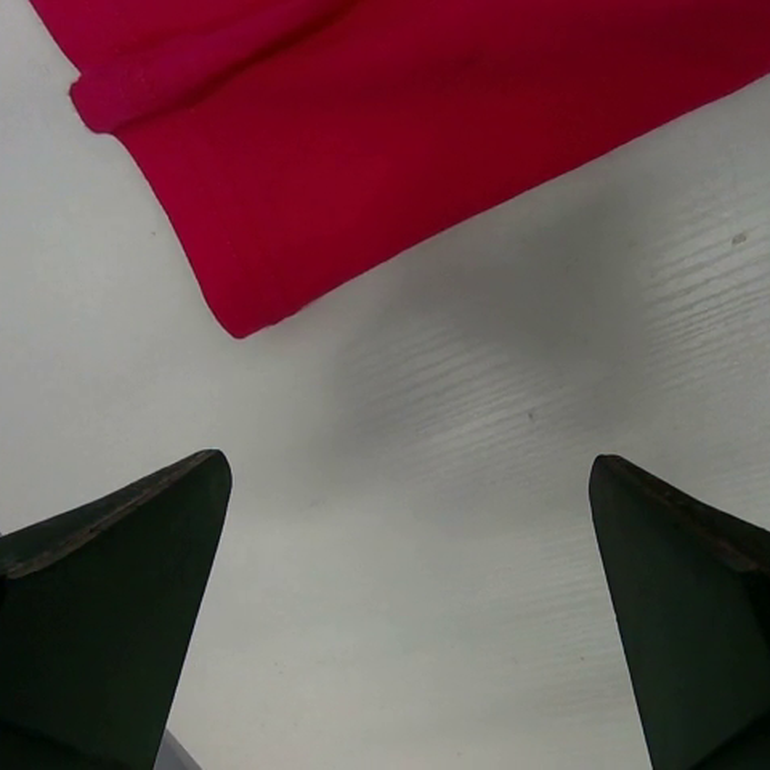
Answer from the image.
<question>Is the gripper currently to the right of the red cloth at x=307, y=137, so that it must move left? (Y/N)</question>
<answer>Y</answer>
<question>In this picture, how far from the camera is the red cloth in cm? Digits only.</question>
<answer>16.4</answer>
